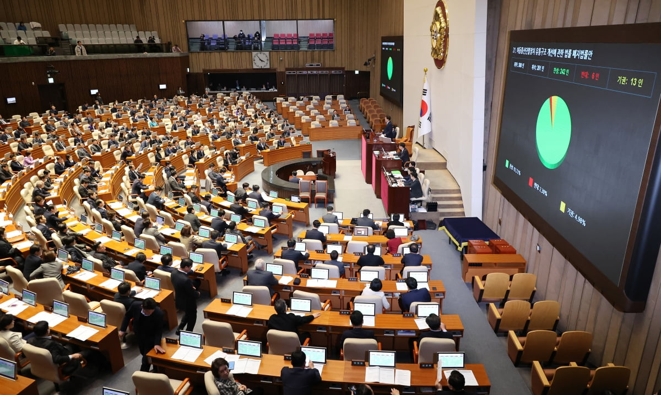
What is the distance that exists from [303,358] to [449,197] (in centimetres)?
873

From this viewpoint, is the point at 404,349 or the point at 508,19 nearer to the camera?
the point at 404,349

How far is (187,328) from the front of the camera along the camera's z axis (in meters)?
7.11

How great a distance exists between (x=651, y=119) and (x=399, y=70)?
17235 millimetres

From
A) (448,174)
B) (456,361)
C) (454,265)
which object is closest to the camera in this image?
(456,361)

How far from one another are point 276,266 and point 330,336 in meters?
1.89

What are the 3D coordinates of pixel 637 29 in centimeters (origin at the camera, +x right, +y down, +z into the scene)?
(361, -197, 521)

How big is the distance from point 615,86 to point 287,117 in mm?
22398

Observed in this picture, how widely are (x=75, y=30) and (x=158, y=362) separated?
30.0 meters

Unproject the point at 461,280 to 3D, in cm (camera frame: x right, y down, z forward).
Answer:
(273, 173, 926)

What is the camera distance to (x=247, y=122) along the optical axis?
22000 millimetres

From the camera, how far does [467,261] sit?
354 inches

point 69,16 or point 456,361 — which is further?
point 69,16

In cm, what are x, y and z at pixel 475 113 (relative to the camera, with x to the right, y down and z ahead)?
(366, -212, 1117)

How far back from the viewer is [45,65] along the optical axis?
2428 centimetres

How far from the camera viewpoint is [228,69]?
32531 millimetres

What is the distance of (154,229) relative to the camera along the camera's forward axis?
30.9ft

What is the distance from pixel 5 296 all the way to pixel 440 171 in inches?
450

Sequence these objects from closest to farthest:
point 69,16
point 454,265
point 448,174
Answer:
1. point 454,265
2. point 448,174
3. point 69,16

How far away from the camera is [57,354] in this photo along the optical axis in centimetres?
562

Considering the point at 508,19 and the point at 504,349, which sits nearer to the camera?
the point at 504,349

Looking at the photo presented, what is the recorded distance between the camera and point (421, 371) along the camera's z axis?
5434mm

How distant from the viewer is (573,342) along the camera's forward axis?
6.29m
